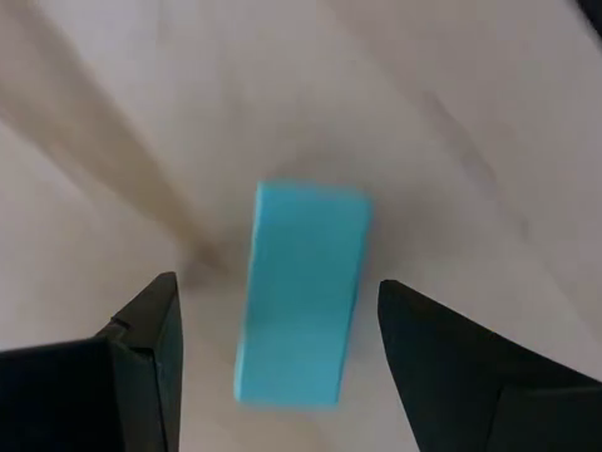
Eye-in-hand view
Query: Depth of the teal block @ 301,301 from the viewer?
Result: 111 mm
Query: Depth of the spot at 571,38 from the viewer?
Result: 118 mm
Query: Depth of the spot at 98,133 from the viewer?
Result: 105 mm
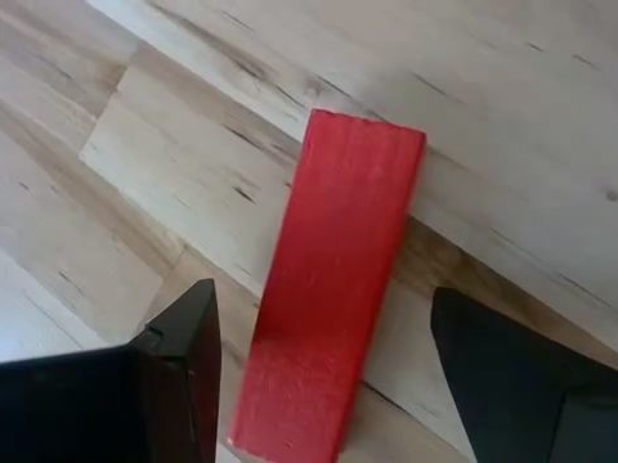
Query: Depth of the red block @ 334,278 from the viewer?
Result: 99 mm
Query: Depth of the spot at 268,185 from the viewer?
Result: 119 mm
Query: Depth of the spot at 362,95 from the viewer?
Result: 111 mm
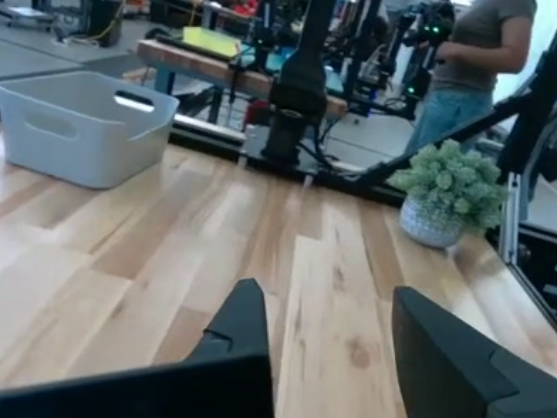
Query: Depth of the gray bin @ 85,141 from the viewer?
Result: 504 mm
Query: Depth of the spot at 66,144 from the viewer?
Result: 508 mm
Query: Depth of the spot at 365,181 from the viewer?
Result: 742 mm
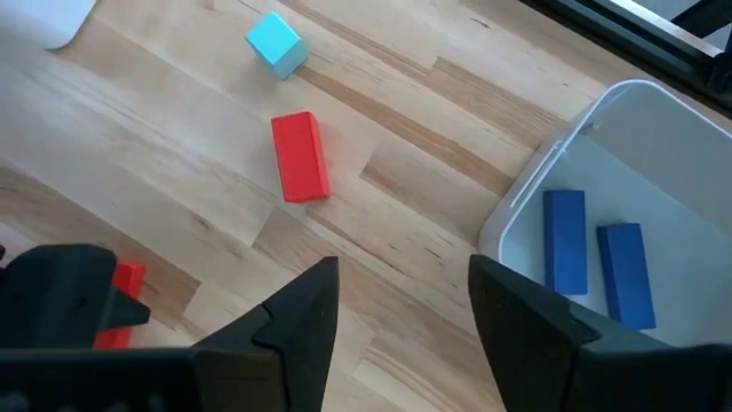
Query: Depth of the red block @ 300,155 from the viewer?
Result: 261 mm
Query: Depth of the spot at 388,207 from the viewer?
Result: 290 mm
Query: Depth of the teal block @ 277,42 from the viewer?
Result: 265 mm
